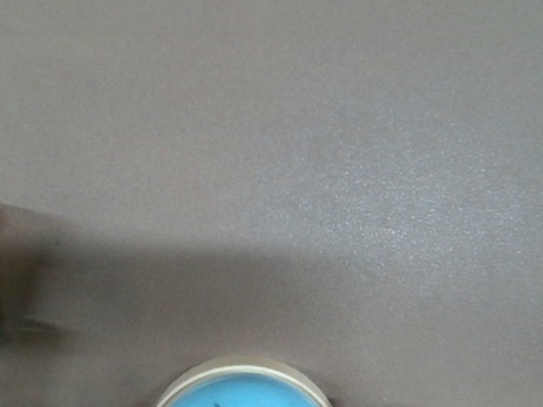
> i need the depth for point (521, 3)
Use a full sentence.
Point (521, 3) lies at roughly 17.3 centimeters from the camera.
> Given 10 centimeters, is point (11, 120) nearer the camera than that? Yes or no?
No.
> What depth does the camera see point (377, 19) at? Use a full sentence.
Point (377, 19) appears at a camera distance of 17.2 centimeters.
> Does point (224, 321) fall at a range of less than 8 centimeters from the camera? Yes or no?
No.
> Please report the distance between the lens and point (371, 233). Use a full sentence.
The distance from the camera to point (371, 233) is 16.7 centimeters.
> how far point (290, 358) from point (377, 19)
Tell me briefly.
Straight-line distance, point (290, 358) to point (377, 19): 11.0 centimeters.
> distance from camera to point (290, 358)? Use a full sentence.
The range from the camera to point (290, 358) is 16.4 centimeters.
